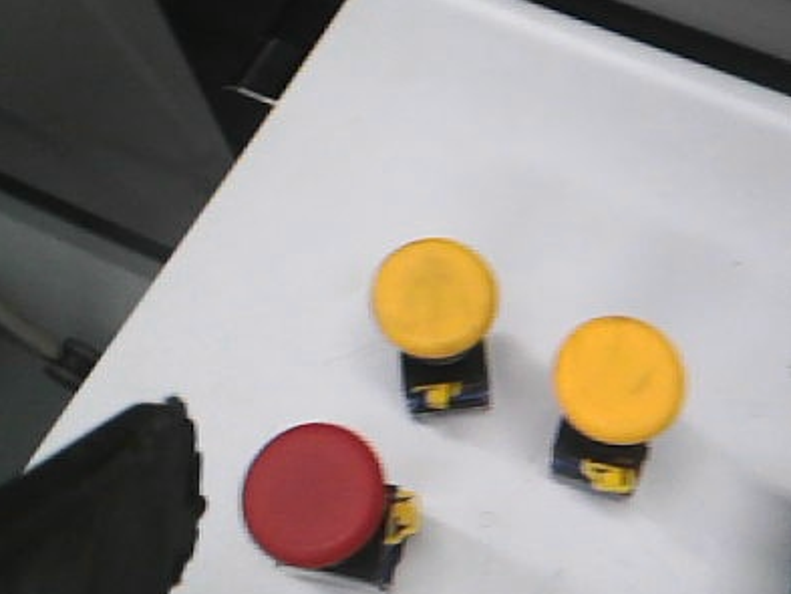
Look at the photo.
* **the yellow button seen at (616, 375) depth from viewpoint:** 28.0 centimeters
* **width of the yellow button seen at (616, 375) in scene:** 3.7 centimeters
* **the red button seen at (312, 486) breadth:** 3.7 centimeters
